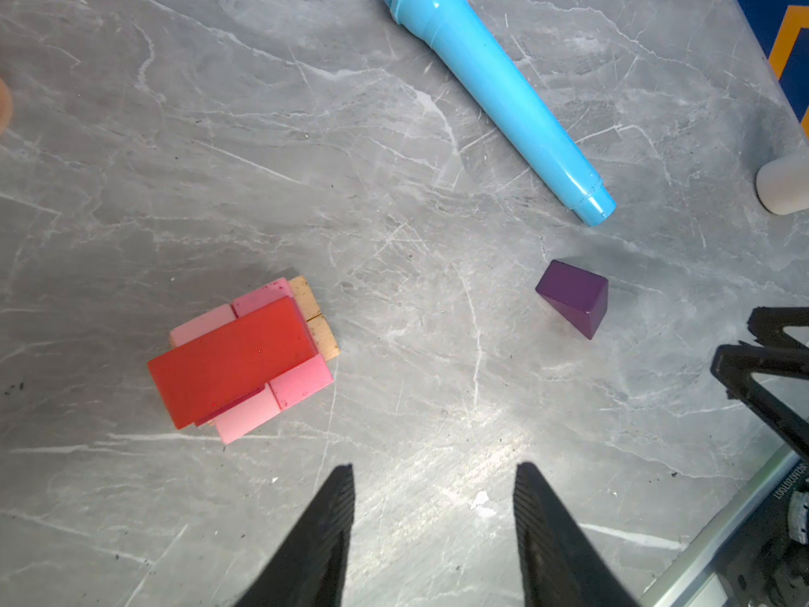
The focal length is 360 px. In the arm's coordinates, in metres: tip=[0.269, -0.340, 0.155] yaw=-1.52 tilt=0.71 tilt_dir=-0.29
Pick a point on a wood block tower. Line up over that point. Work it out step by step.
Wood block tower: pixel (239, 358)
Going straight down, the gripper lands at: (370, 410)
Error right in the image ≈ -0.063 m
Error up in the image ≈ 0.031 m
Image right, in the arm's axes = (cos(yaw), sin(yaw)) = (cos(-1.52), sin(-1.52)) = (0.051, -0.999)
Image up, in the arm's axes = (-sin(yaw), cos(yaw)) = (0.999, 0.051)
Move = error right × image right + error up × image up = -0.063 × (0.051, -0.999) + 0.031 × (0.999, 0.051) = (0.028, 0.065) m
New position = tip + move = (0.269, -0.340) + (0.028, 0.065) = (0.297, -0.275) m
Length of the move = √(0.028² + 0.065²) = 0.071 m
Lined up already (within 0.02 m)? 0.071 ≥ 0.02, so no
